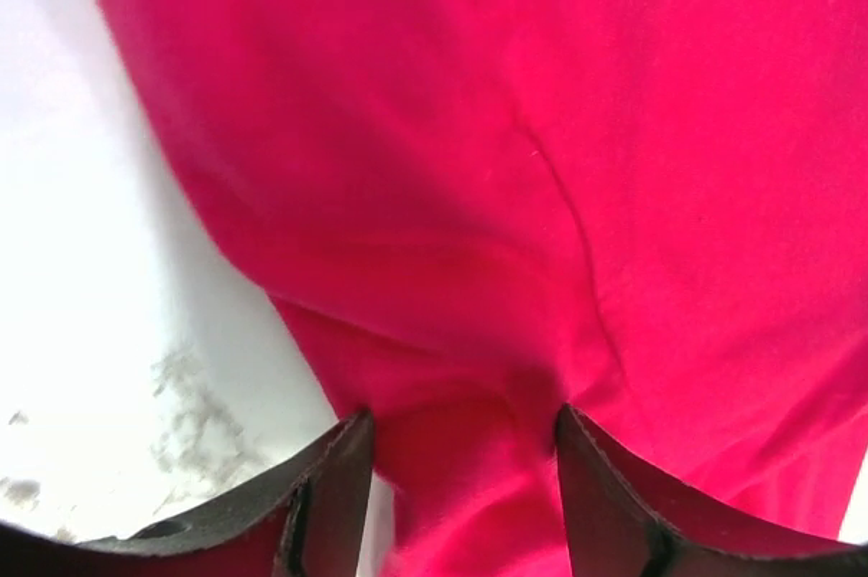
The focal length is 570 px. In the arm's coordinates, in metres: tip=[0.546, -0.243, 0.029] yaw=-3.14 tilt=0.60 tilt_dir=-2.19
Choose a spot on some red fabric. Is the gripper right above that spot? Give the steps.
Red fabric: at (634, 211)
Where the gripper would land: (459, 414)
Error right in the picture ≈ 0.051 m
Error up in the picture ≈ 0.050 m
Picture right, in the arm's axes = (cos(yaw), sin(yaw)) = (cos(-3.14), sin(-3.14)) = (-1.000, -0.002)
Picture up, in the arm's axes = (-sin(yaw), cos(yaw)) = (0.002, -1.000)
Move = error right * picture right + error up * picture up = 0.051 * (-1.000, -0.002) + 0.050 * (0.002, -1.000) = (-0.051, -0.050) m
Target = tip + move = (0.546, -0.243) + (-0.051, -0.050) = (0.495, -0.293) m
Distance to move = sqrt((-0.051)^2 + (-0.050)^2) = 0.071 m
Lined up (within 0.02 m)? 0.071 >= 0.02, so no
